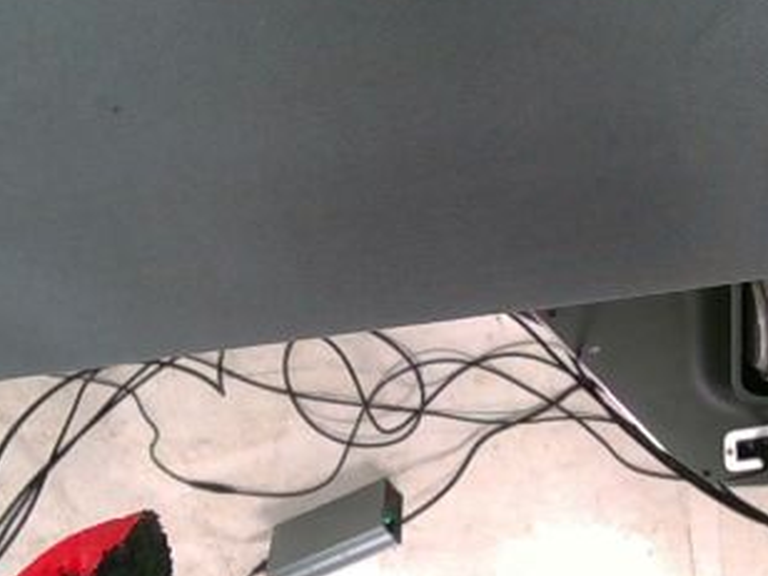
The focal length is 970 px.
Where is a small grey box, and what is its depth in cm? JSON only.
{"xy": [355, 524], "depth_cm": 138.9}
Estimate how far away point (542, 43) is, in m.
0.190
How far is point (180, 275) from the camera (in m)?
0.214
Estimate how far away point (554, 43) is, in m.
0.190
